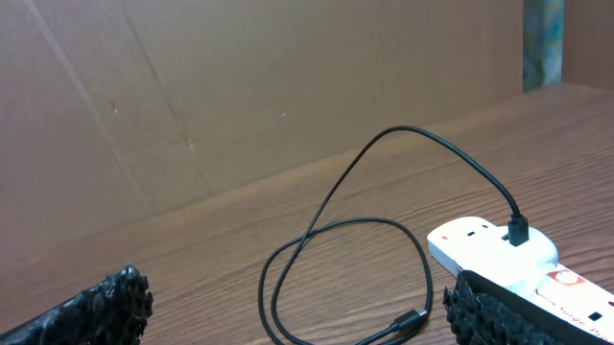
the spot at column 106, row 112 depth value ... 58cm
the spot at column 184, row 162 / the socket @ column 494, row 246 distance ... 55cm
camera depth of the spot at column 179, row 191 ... 65cm
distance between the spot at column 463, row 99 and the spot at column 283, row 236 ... 46cm
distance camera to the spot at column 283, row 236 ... 44cm
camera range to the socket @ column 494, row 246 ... 25cm
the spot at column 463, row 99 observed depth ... 62cm
